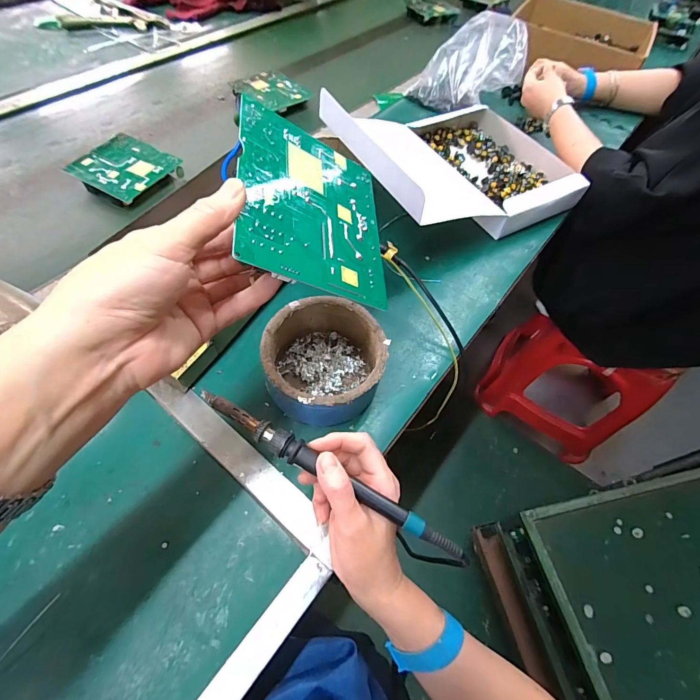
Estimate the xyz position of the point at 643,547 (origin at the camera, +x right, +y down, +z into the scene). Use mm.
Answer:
(585, 393, 758)

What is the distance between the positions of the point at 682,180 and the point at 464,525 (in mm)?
950

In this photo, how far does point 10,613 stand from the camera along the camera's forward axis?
29.7cm

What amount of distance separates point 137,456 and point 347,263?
0.284m

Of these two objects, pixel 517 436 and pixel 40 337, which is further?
pixel 517 436

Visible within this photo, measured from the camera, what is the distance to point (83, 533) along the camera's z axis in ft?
1.091

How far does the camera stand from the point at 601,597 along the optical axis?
0.707 m

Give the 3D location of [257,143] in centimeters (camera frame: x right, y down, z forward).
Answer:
(-5.9, -13.1, 23.6)

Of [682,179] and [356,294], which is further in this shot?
[682,179]

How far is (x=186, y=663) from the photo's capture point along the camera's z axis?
0.950ft

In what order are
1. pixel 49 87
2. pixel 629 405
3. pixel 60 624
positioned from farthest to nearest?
1. pixel 629 405
2. pixel 49 87
3. pixel 60 624

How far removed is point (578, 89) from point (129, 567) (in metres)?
1.066

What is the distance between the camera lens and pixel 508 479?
115.6 centimetres

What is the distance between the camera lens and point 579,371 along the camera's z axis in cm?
135.8

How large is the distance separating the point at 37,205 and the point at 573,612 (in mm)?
1118

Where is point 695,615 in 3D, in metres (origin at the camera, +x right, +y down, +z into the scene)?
(0.634, 0.486, 0.703)

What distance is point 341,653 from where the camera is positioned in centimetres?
39.0

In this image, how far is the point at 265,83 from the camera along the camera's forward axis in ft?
2.380

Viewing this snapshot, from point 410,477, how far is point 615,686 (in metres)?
0.896

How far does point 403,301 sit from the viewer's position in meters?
0.481

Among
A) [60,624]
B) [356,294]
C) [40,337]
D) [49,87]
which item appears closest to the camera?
[40,337]

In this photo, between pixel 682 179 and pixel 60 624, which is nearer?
pixel 60 624

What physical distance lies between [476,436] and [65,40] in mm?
1457
